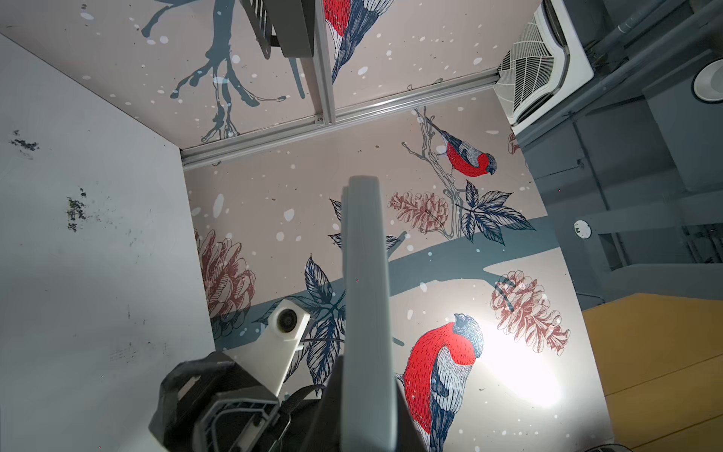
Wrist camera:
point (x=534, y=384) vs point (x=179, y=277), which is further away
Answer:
point (x=534, y=384)
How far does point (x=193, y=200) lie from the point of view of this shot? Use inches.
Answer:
28.7
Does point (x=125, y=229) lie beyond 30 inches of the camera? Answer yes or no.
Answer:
No.
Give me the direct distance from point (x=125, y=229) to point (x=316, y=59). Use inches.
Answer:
17.9
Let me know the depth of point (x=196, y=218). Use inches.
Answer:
28.4
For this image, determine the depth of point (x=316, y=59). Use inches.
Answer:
19.7
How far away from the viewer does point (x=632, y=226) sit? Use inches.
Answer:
68.0
